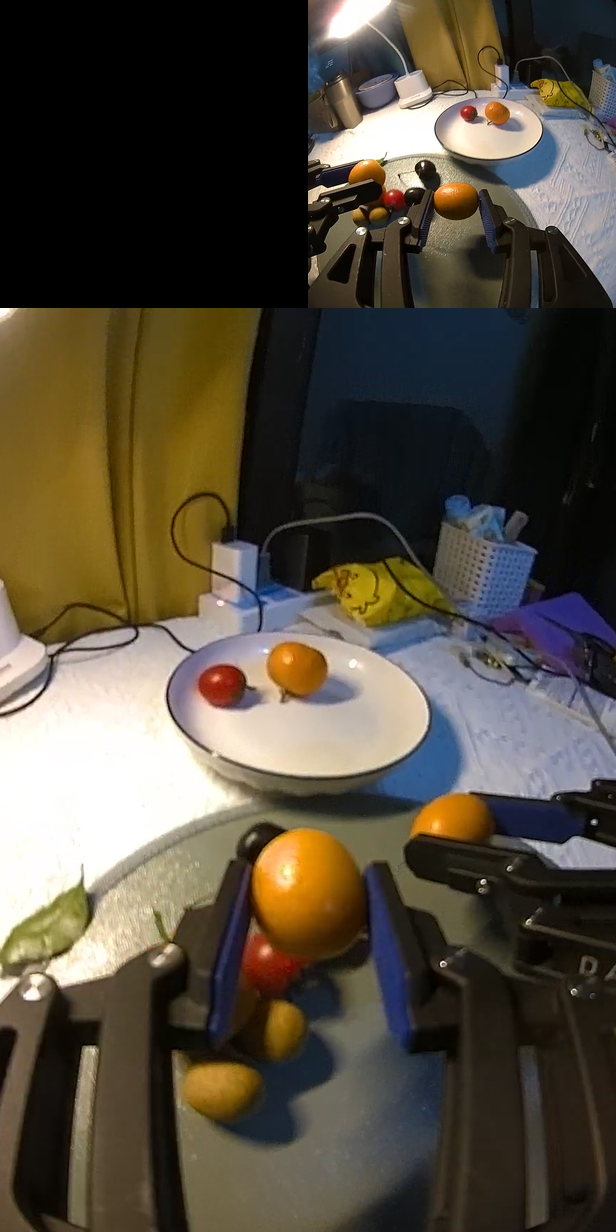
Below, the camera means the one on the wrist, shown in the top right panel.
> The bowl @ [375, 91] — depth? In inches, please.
Roughly 13 in
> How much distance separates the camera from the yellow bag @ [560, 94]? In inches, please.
Roughly 9 in
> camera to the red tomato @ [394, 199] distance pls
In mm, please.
Roughly 147 mm
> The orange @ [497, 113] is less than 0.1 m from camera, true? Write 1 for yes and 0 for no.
0
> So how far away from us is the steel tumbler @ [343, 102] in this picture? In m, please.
Roughly 0.27 m
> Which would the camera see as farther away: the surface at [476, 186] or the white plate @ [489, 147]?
The white plate @ [489, 147]
